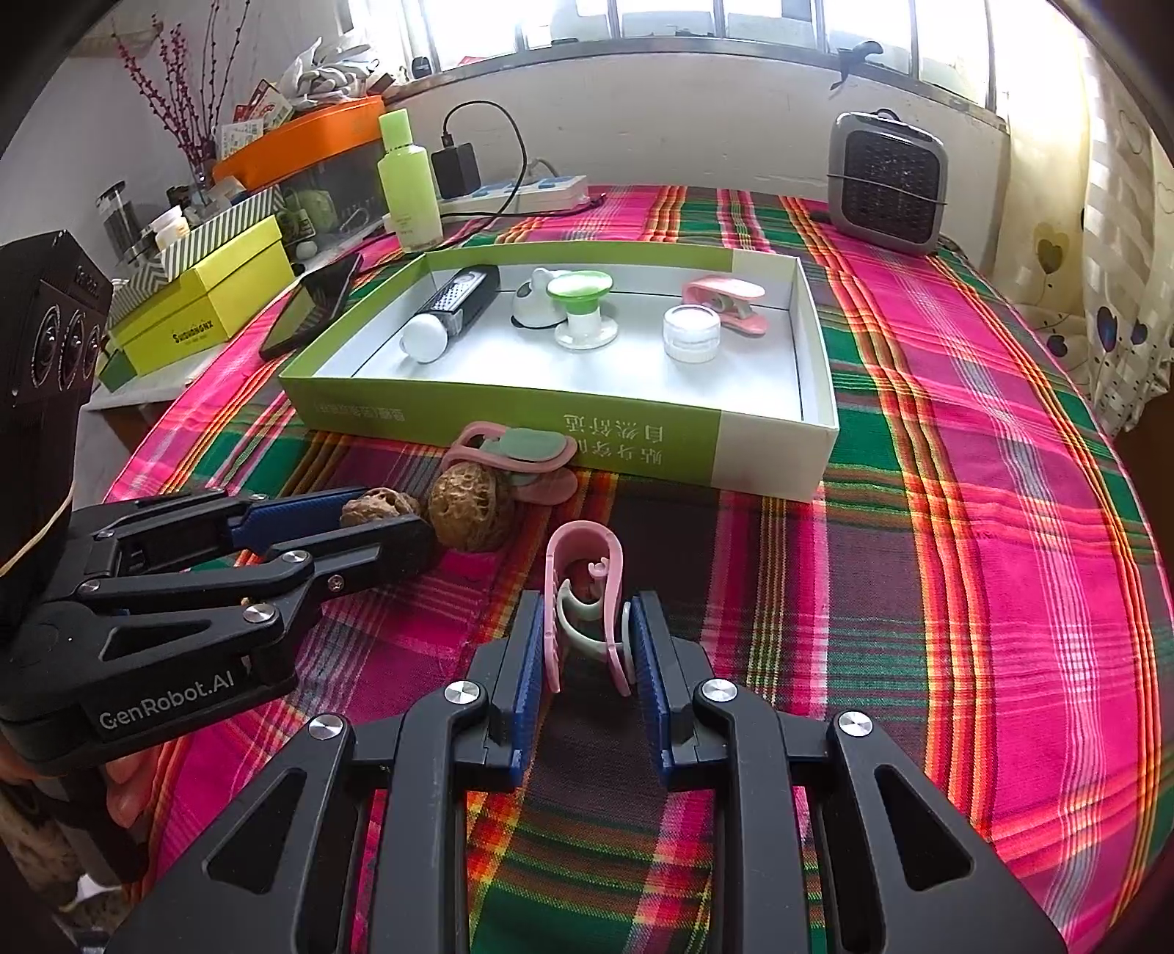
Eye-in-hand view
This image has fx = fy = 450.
Query: Estimate depth: the walnut at pixel 470,505. [millimeters] A rough figure will do. Tell me briefly.
Result: It's about 133 mm away.
Query: From this photo, how wide is the walnut at pixel 470,505? [millimeters] A rough figure will do. Tell me briefly.
Result: Best guess: 27 mm.
Query: I'm trying to figure out if the yellow box at pixel 221,293 or the pink clip at pixel 723,293 is closer to the camera. Which? Tell me briefly.
Result: The pink clip is the nearer one.
Query: Which of these two is further from the camera: the green bottle, the green box at pixel 752,422? Tell me briefly.
Result: The green bottle lies farther out.
Query: How far do you reckon the pink clip at pixel 723,293 is from the green bottle at pixel 405,170? [millimeters] A rough figure will do. Tell me briefly.
Result: 334 mm or so.
